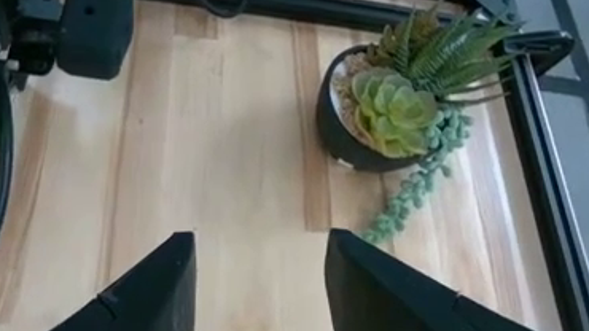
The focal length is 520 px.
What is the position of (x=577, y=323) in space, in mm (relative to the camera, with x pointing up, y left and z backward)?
(-122, -214, -427)

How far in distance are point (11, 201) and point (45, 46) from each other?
4.35 inches

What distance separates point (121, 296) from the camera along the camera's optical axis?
0.07 metres

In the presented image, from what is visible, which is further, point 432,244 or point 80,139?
point 432,244

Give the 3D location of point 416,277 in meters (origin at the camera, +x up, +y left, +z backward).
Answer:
(-0.018, -0.019, -0.086)

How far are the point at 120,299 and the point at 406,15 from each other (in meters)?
0.49

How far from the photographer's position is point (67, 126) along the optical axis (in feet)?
1.23

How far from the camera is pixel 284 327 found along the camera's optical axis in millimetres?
362

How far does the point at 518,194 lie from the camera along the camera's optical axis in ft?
1.57

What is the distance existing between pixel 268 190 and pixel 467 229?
0.17 m

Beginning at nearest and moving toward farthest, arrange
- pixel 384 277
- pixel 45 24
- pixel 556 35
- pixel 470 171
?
pixel 384 277
pixel 45 24
pixel 470 171
pixel 556 35

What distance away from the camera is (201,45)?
44.4cm

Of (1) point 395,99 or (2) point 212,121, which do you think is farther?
(2) point 212,121

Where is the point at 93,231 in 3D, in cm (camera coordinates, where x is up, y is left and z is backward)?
(-4.6, 14.1, -34.7)

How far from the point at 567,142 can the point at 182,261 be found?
183.5 centimetres

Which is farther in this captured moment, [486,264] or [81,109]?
[486,264]

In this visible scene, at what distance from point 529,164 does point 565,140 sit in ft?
4.49

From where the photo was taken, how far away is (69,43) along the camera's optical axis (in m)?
0.31

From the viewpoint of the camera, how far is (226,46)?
0.45m

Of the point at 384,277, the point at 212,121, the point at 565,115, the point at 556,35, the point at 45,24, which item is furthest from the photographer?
the point at 565,115

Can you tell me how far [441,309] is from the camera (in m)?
0.07

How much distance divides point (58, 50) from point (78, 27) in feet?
0.06

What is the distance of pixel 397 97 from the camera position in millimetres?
378
